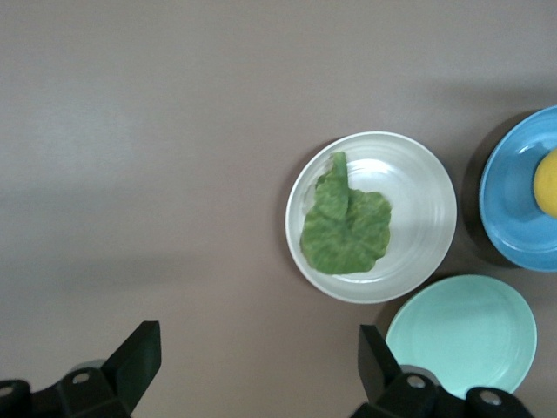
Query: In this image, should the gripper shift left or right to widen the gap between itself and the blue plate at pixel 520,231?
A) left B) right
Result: A) left
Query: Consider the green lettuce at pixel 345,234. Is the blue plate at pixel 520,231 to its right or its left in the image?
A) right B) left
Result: A) right
